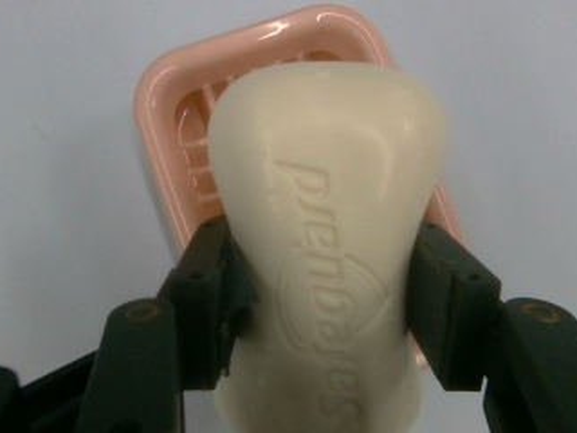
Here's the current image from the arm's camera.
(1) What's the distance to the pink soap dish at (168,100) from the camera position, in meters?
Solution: 0.127
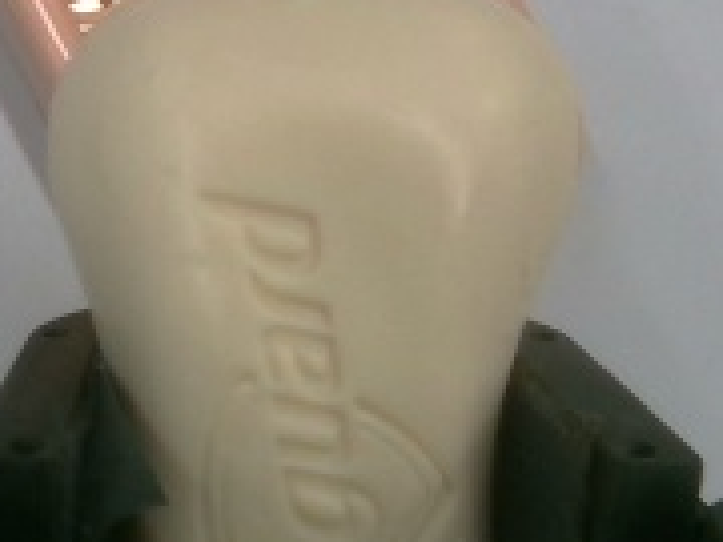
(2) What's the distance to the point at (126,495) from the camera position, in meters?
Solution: 0.079
